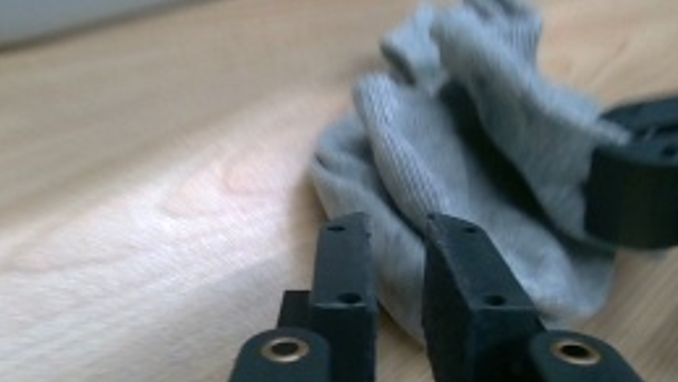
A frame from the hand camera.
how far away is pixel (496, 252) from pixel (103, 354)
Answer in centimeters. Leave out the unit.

6.9

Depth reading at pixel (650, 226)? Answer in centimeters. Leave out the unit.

10.5

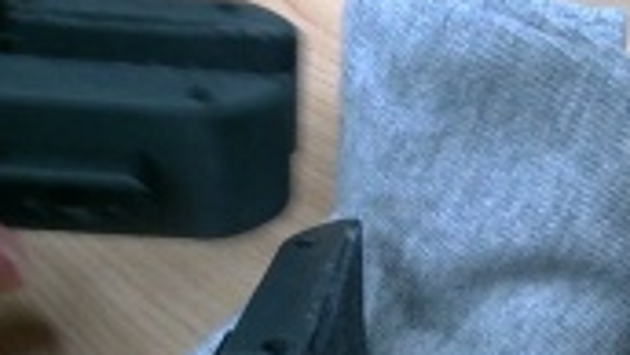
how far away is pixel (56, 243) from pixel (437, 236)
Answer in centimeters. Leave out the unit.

12.9

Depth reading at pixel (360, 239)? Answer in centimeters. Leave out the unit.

8.9

